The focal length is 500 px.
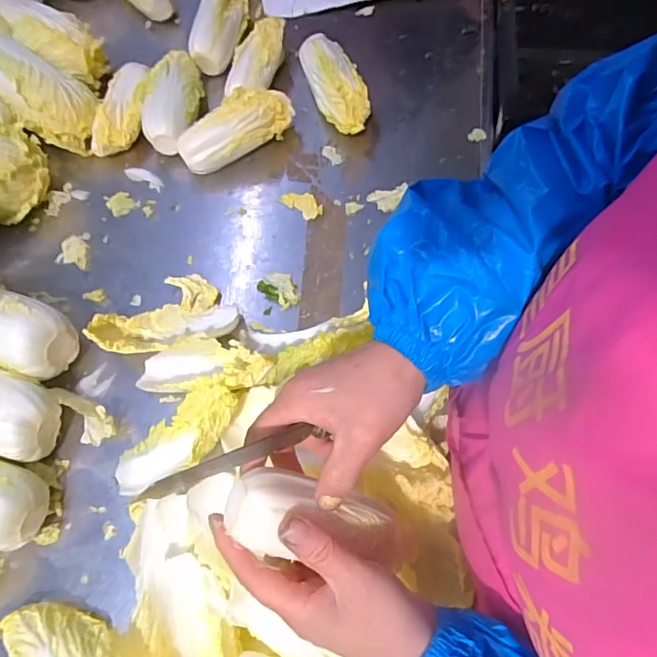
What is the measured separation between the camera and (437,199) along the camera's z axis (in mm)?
330

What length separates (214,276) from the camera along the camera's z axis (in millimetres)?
557

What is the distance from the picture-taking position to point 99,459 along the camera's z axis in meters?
0.493

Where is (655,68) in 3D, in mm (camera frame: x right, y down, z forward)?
(179, -140, 269)

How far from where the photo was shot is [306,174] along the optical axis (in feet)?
1.980

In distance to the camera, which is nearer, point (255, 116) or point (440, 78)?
point (255, 116)

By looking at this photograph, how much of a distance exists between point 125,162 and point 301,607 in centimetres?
54.2

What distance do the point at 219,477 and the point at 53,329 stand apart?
207 mm

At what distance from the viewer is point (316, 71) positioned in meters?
0.594

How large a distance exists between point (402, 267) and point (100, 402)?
1.172ft

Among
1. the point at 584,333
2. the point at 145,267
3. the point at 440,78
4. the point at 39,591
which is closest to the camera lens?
the point at 584,333

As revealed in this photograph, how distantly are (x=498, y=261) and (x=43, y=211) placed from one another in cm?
52.0

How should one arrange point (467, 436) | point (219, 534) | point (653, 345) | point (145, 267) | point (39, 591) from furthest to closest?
point (145, 267)
point (39, 591)
point (467, 436)
point (219, 534)
point (653, 345)

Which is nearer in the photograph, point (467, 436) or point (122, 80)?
point (467, 436)

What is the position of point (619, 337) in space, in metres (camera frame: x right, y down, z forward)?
(0.105, 0.004, 0.170)

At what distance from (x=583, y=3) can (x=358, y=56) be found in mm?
446

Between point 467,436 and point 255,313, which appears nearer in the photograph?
point 467,436

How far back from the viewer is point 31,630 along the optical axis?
1.343 ft

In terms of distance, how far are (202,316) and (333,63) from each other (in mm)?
324

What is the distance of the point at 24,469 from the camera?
0.460 m

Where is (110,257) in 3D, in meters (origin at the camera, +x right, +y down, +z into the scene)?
(-0.234, -0.074, 0.574)

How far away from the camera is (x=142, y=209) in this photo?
594 millimetres

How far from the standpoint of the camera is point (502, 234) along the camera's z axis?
29.4cm
